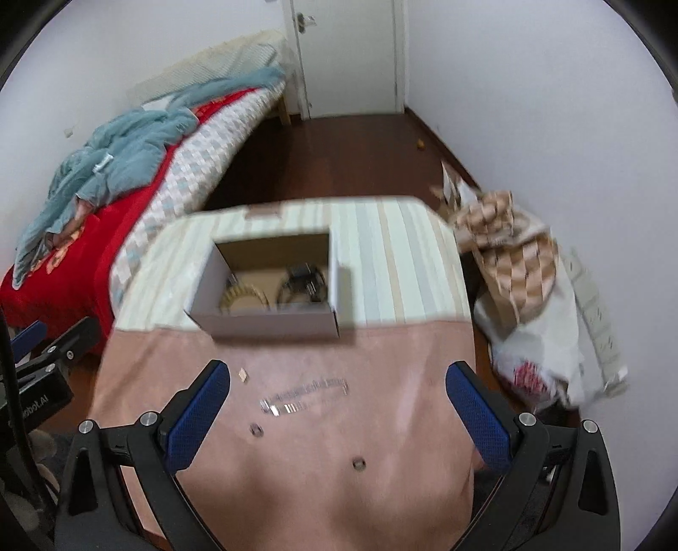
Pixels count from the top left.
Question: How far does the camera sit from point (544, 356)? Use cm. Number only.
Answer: 49.4

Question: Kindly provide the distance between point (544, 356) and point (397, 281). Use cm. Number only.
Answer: 50.1

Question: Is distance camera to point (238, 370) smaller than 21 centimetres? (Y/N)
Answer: N

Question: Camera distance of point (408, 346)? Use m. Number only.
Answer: 0.306

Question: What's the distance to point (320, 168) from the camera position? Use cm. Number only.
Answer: 141.9

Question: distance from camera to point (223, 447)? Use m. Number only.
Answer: 0.247

